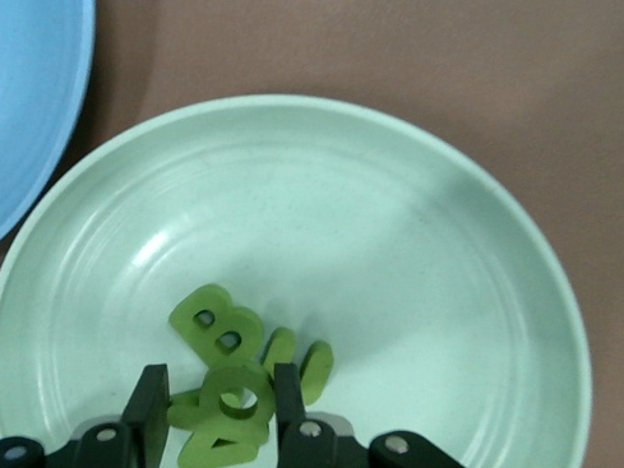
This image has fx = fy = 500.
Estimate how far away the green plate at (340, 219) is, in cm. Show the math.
Real size ≈ 18.1 cm
Edges: (9, 251), (582, 325)
Apparent size = √((582 − 9)² + (325 − 251)²) = 578 px
Depth = focal length × real size / apparent size = 500 × 18.1 / 578 = 15.7 cm
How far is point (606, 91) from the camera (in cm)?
16.3
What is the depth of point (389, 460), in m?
0.102
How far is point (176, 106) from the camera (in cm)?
17.8
